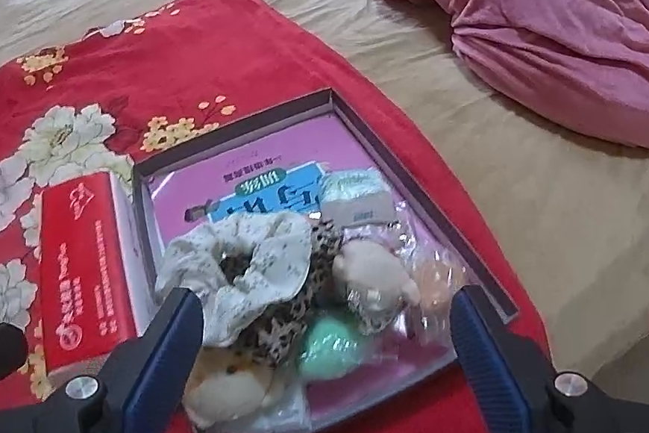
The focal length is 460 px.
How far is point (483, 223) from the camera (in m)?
0.366
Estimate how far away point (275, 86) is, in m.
0.547
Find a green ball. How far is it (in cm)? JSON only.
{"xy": [336, 348], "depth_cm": 26.9}
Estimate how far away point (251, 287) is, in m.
0.247
